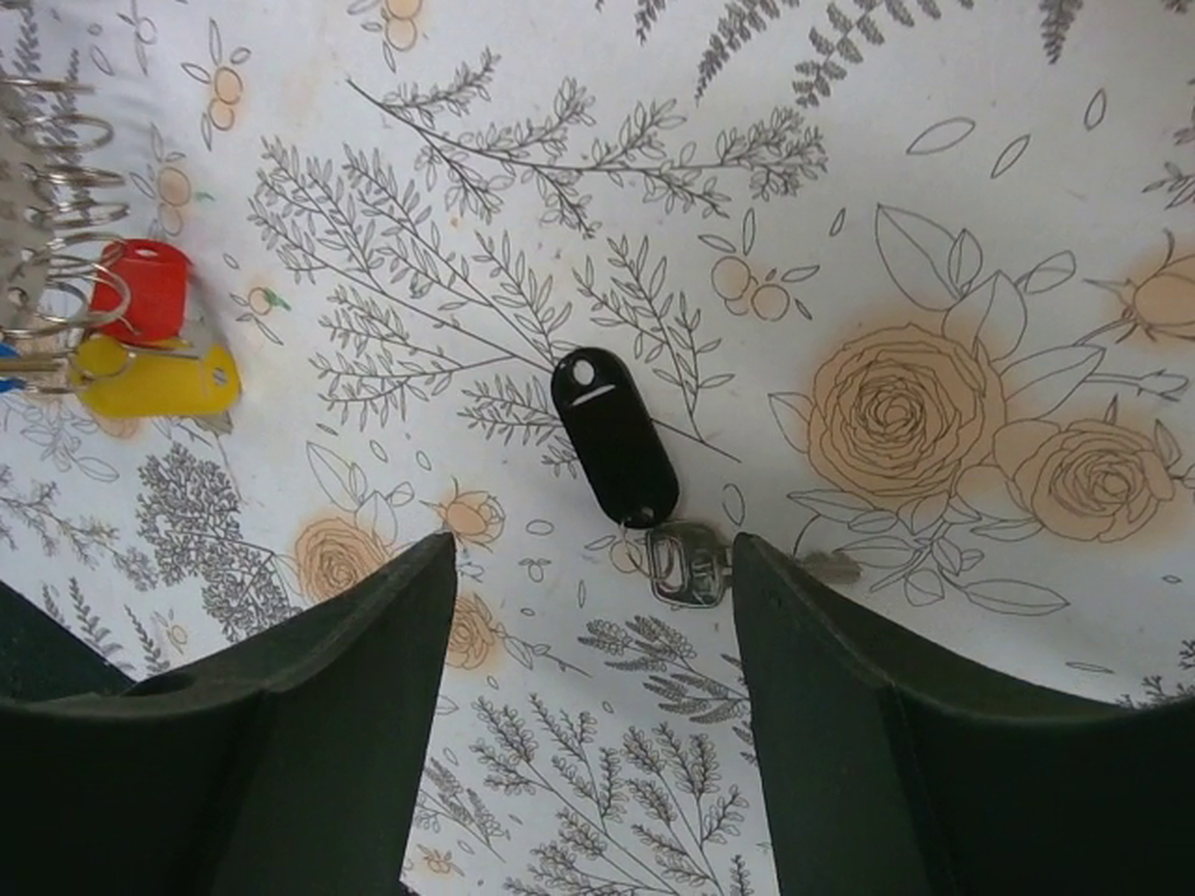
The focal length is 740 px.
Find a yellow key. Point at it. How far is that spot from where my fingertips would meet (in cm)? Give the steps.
Where the fingertips would meet: at (591, 550), depth ≈ 14.9 cm
Yellow key: at (159, 381), depth ≈ 20.2 cm
Ahead = object depth − fingertip depth = 20.2 − 14.9 = 5.3 cm
Right of the fingertips ≈ -12.0 cm
Down from the fingertips ≈ -4.0 cm
Total distance = √(ahead² + right² + down²) = √(5.3² + (-12.0)² + (-4.0)²) = 13.7 cm
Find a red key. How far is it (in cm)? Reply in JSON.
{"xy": [152, 266], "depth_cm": 20.2}
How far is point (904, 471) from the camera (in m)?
0.165
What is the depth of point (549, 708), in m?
0.220
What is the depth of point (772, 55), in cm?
15.1
